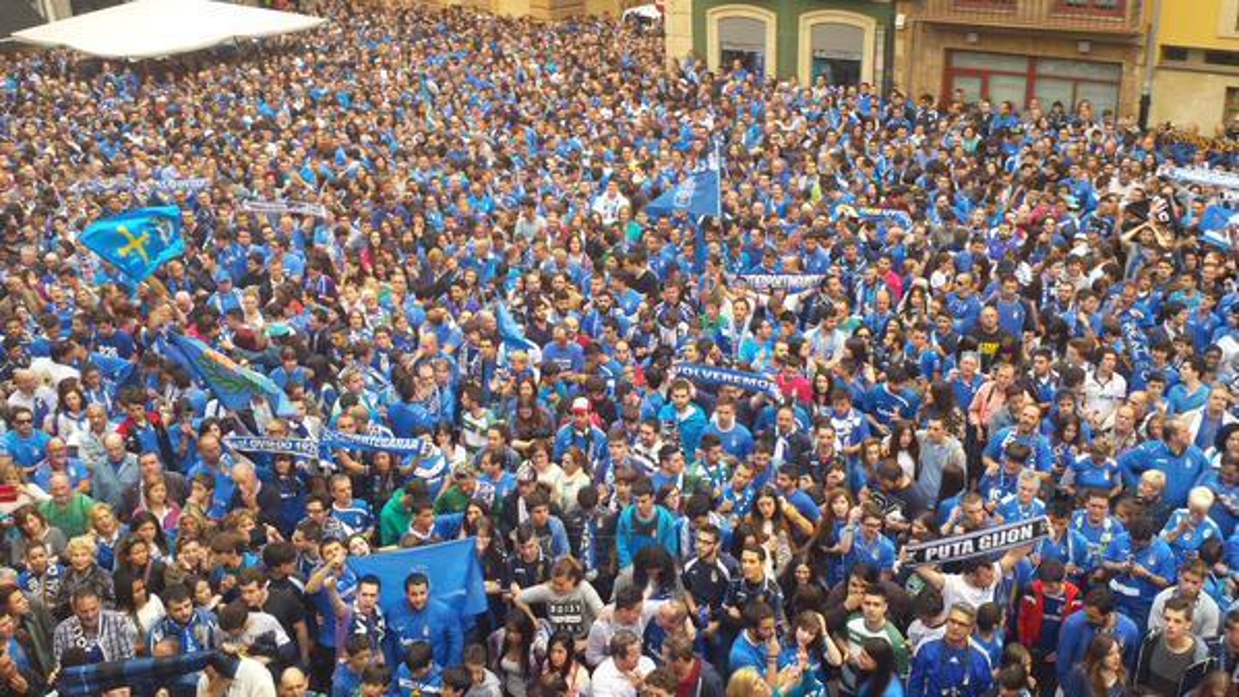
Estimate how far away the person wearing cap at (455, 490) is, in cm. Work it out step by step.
Endpoints: (472, 469), (440, 513)
Physical size ≈ 37.5 cm
Apparent size = sqrt((472 - 440)^2 + (513 - 469)^2) = 54 px
Focal length ≈ 1250 px
Depth = focal length * physical size / apparent size = 1250 * 37.5 / 54 = 868.1 cm
